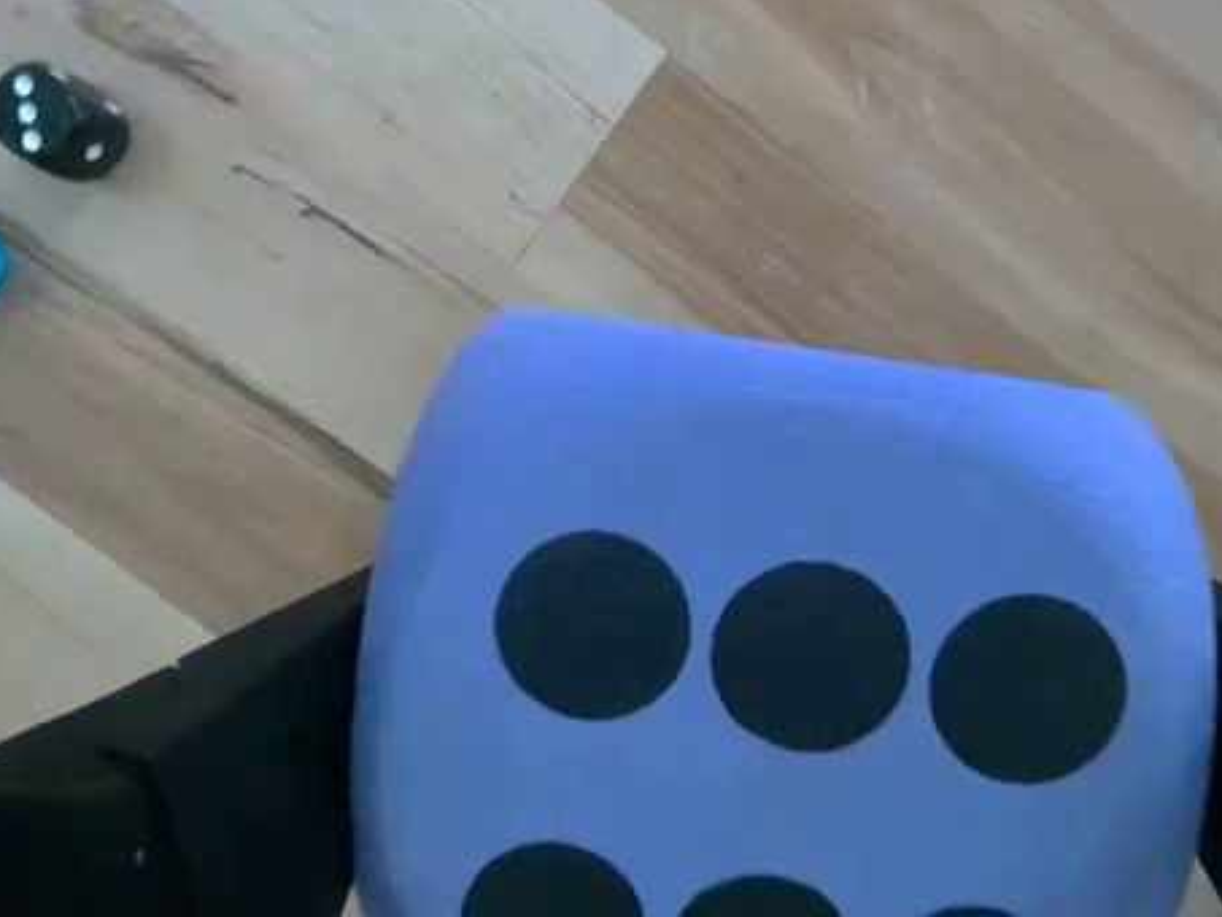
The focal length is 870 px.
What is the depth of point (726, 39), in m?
0.144
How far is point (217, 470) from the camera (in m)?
0.155
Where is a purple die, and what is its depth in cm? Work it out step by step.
Location: (789, 651)
Endpoints: (368, 614), (1212, 614)
Apparent size = 1212 - 368 = 844 px
Actual size ≈ 7.0 cm
Depth = focal length · actual size / apparent size = 870 · 7.0 / 844 = 7.2 cm
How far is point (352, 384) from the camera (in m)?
0.152
